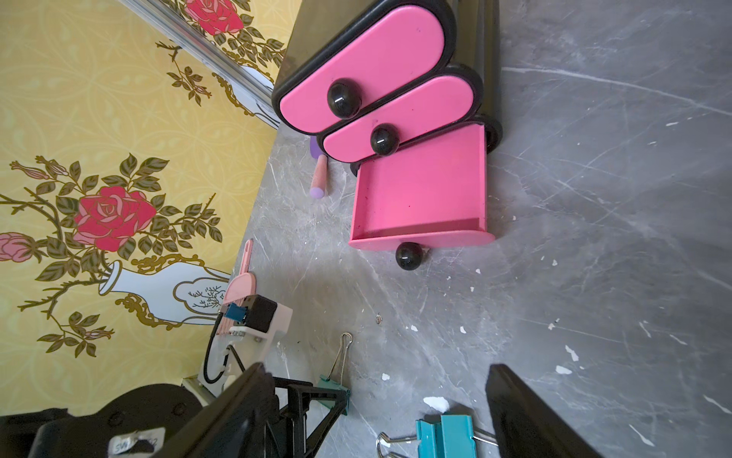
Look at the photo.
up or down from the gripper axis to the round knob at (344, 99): up
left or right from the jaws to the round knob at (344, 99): left
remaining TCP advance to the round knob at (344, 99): 18.1 centimeters
